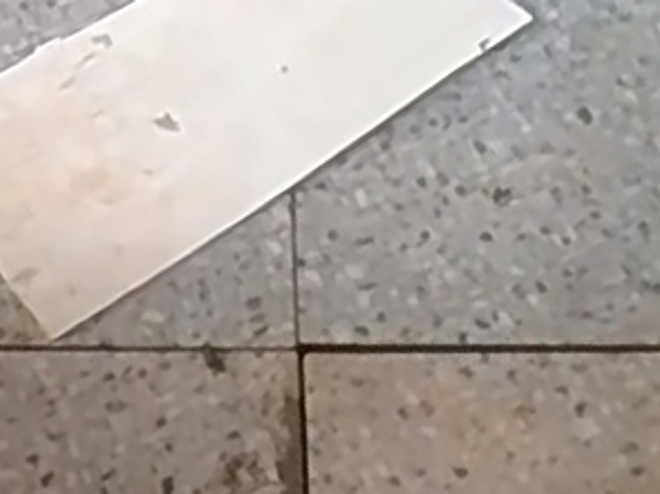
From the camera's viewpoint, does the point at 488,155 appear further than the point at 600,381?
Yes

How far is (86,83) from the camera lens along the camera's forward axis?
1.936ft

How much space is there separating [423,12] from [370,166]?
92 mm

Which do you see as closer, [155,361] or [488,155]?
[155,361]

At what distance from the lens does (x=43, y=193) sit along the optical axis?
55.1 cm

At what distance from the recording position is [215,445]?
0.50 meters

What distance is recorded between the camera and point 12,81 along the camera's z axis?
1.921ft

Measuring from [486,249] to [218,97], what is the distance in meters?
0.13

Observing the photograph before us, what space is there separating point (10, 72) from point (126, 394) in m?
0.17

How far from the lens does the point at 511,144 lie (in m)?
0.59

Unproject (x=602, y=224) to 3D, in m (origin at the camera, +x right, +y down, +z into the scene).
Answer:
(0.112, -0.009, 0.571)

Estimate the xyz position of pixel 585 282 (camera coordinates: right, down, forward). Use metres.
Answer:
(0.102, 0.014, 0.554)

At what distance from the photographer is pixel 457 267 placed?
0.56m

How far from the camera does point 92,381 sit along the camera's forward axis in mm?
512

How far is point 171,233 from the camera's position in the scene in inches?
21.68

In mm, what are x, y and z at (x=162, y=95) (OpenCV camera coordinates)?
(-74, -67, 588)

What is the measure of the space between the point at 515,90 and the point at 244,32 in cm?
12.4

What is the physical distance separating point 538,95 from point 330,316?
149 mm

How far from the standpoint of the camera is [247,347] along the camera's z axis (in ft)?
1.73

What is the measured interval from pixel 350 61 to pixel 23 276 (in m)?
0.18
